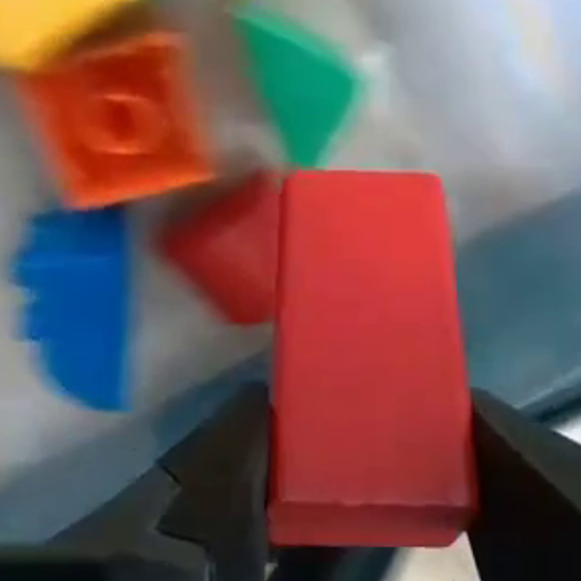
Relative to the camera, is the red block at (373,449) closer or farther than the orange studded cube at (111,101)?
=> closer
If someone dragged the blue long block at (71,271) to the red block at (373,449), would that drag bring the object closer to the camera or farther from it?
=> closer
In terms of the image's left and right, which way does the orange studded cube at (111,101) go to reach the red block at (373,449)?
=> right
Judging by the image, which way, down or up, should the red block at (373,449) go to reach the orange studded cube at (111,101)?
=> up
To get to the red block at (373,449), must the blue long block at (71,271) move right or left in the picture?
=> right
I need to know whether the blue long block at (71,271) is too wide for fingers that open to 50 millimetres. Is it? (Y/N)
=> N.
Does the red block at (373,449) measure less than 10 millimetres in width? (Y/N)
=> N.
